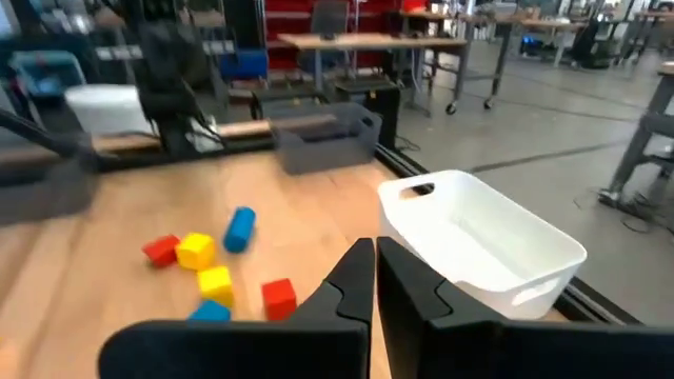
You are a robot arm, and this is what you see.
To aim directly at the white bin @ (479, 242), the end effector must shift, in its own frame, down.
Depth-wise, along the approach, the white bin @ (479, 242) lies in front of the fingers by 298 mm.
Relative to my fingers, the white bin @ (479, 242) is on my right.
